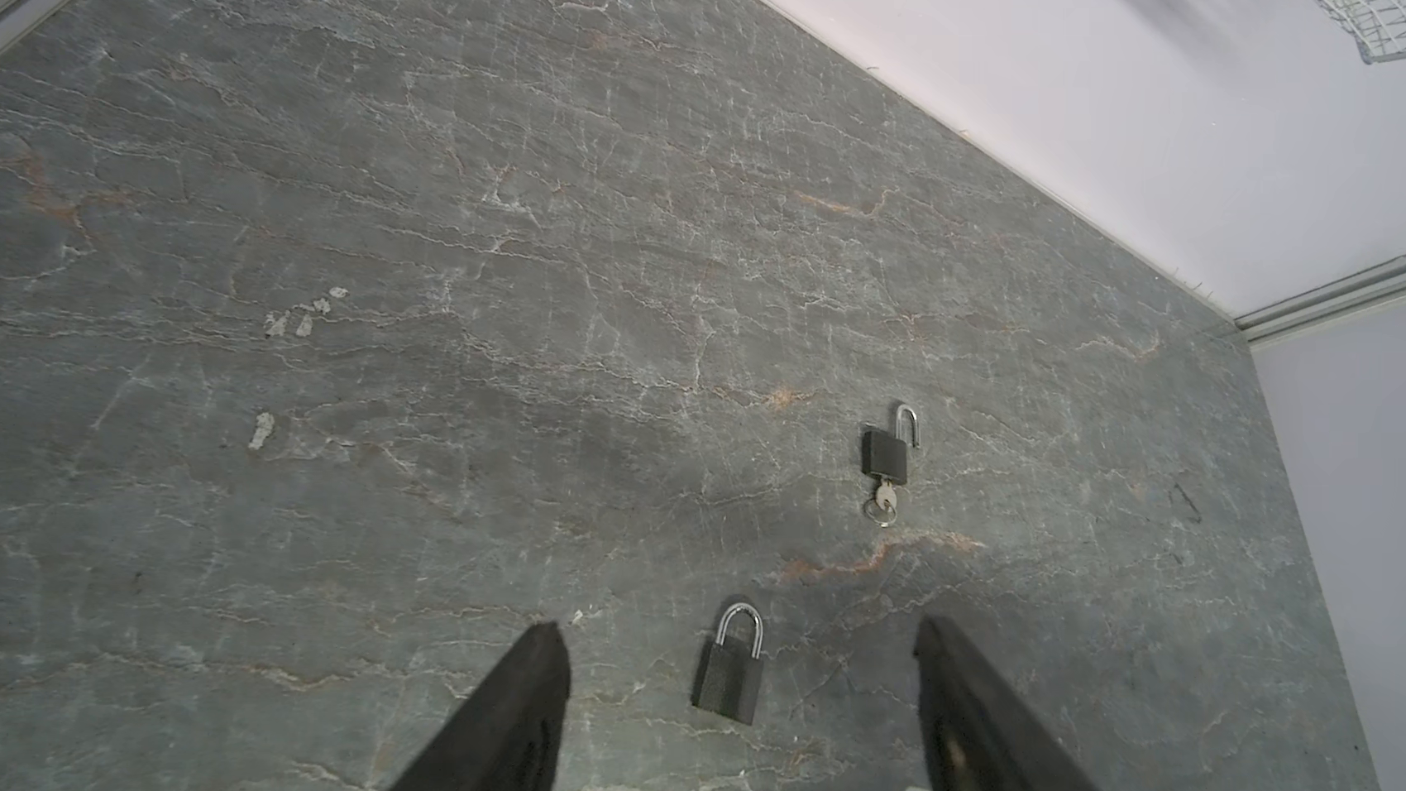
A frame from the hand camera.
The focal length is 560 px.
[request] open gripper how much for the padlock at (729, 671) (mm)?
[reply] 33mm
